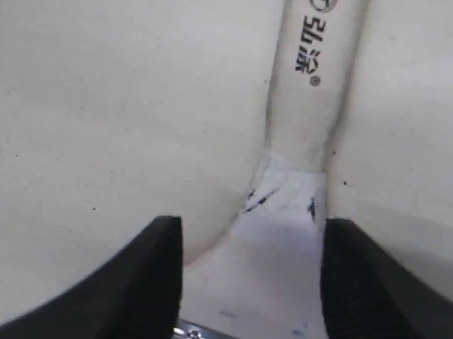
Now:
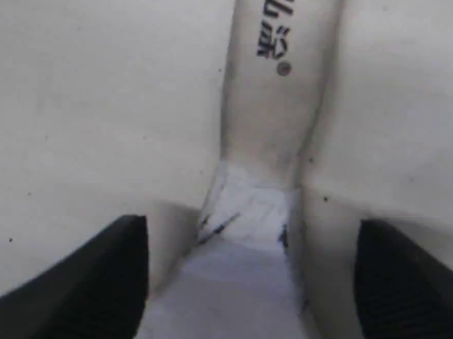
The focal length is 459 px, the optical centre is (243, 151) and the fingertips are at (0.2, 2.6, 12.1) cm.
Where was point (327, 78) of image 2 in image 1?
[347, 89]
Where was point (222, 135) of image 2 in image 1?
[266, 129]
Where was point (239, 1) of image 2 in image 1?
[282, 32]
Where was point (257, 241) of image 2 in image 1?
[291, 210]
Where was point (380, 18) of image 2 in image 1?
[389, 46]
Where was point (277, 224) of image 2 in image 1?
[307, 198]
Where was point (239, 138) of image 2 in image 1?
[279, 132]
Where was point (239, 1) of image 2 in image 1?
[283, 31]
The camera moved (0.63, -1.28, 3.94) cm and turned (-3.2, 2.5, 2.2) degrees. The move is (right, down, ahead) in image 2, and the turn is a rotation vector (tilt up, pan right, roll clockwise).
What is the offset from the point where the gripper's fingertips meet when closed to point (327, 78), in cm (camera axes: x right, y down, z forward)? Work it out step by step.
Same point in image 1: (347, 89)
Lens distortion: small
Without the rotation = (347, 89) rotated by (3.2, -2.5, -2.2) degrees = (324, 60)
Parallax in y = 60 - 78 = -18 px
Pixels from centre = 60 - 151 = -91 px
Depth = (focal length * move down - pixels from centre * move ahead) / parallax = (459 * (-1.28) - (-91) * 3.94) / (-18) = (-587.52 - (-358.54)) / (-18) = -228.98 / (-18) = 12.7 cm
Right of the camera = (x - centre x) * depth / focal length = (327 - 243) * 12.7 / 459 = 2.3 cm
Down from the camera = (y - centre y) * depth / focal length = (78 - 151) * 12.7 / 459 = -2.0 cm
From the fingertips = (right, down, depth) - fingertips = (2.3, -2.0, 12.7) - (0.2, 2.6, 12.1) = (2.1, -4.6, 0.6) cm
Would the fingertips close on that exact spot? no
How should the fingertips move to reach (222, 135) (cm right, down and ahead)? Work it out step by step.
Same point in image 1: (266, 129)
Lens distortion: small
Without the rotation = (266, 129) rotated by (3.2, -2.5, -2.2) degrees = (245, 103)
Parallax in y = 103 - 135 = -32 px
Pixels from centre = 103 - 151 = -48 px
Depth = (focal length * move down - pixels from centre * move ahead) / parallax = (459 * (-1.28) - (-48) * 3.94) / (-32) = (-587.52 - (-189.12)) / (-32) = -398.4 / (-32) = 12.4 cm
Right of the camera = (x - centre x) * depth / focal length = (222 - 243) * 12.4 / 459 = -0.6 cm
Down from the camera = (y - centre y) * depth / focal length = (135 - 151) * 12.4 / 459 = -0.4 cm
From the fingertips = (right, down, depth) - fingertips = (-0.6, -0.4, 12.4) - (0.2, 2.6, 12.1) = (-0.8, -3.0, 0.3) cm
Would the fingertips close on that exact spot? no
